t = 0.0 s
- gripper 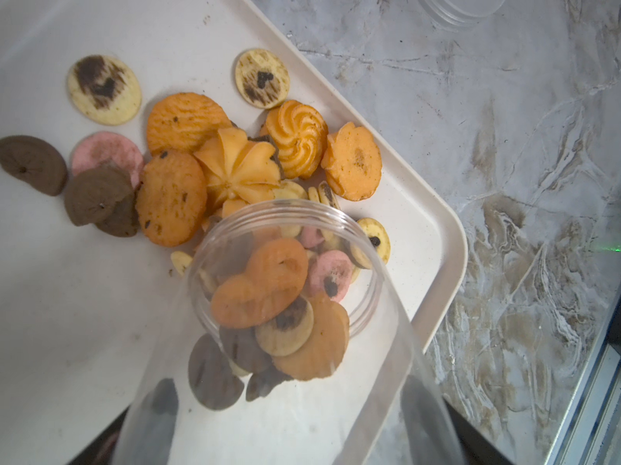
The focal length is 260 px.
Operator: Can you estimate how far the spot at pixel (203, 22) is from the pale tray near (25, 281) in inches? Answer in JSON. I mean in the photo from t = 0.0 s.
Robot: {"estimate_in": 5.8}
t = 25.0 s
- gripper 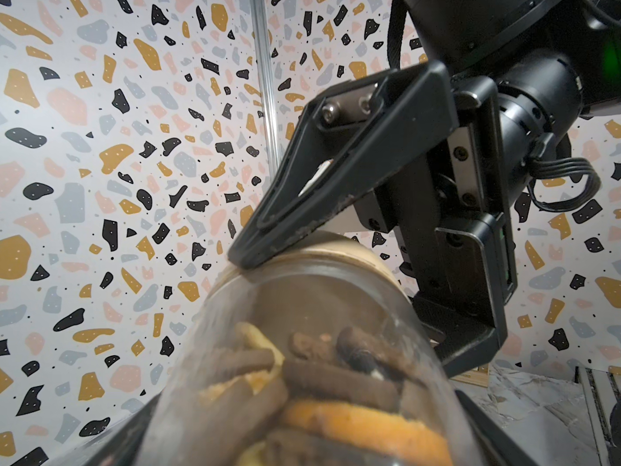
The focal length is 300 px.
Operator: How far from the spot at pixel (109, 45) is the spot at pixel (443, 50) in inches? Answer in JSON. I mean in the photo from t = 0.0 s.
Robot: {"estimate_in": 8.3}
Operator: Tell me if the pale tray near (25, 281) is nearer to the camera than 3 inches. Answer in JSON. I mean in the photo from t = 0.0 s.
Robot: {"estimate": false}
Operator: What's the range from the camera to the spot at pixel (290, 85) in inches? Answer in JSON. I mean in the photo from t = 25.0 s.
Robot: {"estimate_in": 34.6}
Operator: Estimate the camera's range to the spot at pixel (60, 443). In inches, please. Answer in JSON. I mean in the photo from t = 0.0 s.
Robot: {"estimate_in": 4.3}
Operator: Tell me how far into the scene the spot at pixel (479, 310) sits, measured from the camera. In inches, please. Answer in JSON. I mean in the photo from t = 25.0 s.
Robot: {"estimate_in": 5.5}
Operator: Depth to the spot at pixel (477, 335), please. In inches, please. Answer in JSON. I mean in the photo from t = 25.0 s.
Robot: {"estimate_in": 5.4}
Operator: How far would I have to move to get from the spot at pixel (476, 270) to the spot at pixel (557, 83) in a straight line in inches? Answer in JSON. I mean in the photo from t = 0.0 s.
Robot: {"estimate_in": 6.8}
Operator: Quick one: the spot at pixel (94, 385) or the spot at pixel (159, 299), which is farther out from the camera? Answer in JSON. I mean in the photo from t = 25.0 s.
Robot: {"estimate": "spot at pixel (159, 299)"}
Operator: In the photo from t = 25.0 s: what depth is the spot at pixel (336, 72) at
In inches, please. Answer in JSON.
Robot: {"estimate_in": 31.3}
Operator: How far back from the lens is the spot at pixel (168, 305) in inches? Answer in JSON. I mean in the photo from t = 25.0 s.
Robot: {"estimate_in": 26.6}
